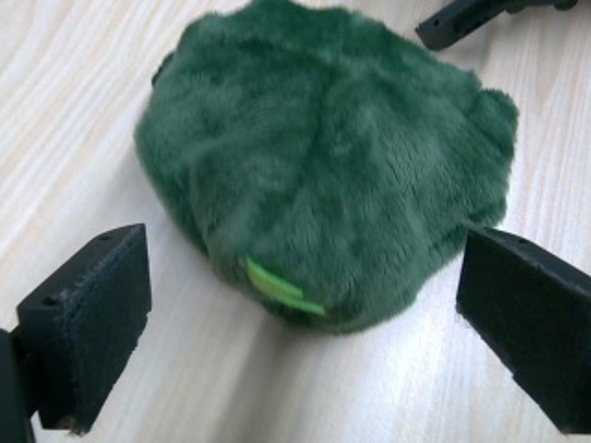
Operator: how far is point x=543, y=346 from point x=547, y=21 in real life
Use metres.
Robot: 0.266 metres
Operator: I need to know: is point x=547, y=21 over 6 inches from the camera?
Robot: yep
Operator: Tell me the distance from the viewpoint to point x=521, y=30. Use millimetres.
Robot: 259 millimetres
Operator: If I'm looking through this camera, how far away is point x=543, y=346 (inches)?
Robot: 3.1 inches
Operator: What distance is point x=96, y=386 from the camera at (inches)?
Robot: 2.8 inches
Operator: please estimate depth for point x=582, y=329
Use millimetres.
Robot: 70 millimetres
